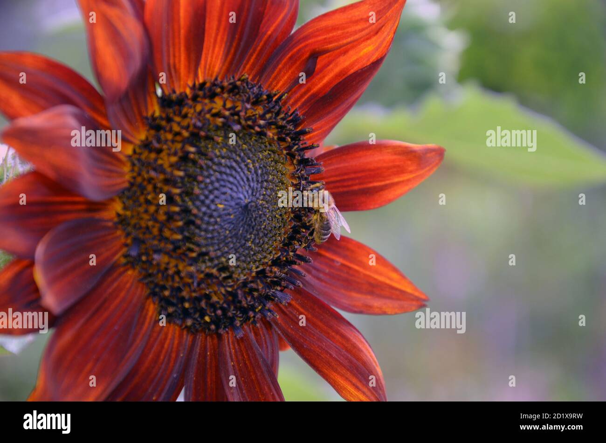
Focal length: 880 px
**What is the distance between the camera and the red petal located at (95, 342), in cm? Tell me briefly.**
It's about 21.5cm away.

**Kindly provide the distance between the bee located at (327, 220) and the florets on disc located at (217, 204). (in cm) Tell me briefly.**
It's about 3.4cm.

**What's the camera depth reading for the bee located at (327, 220), in cm? Tell me briefly.**
About 24.1cm from the camera.

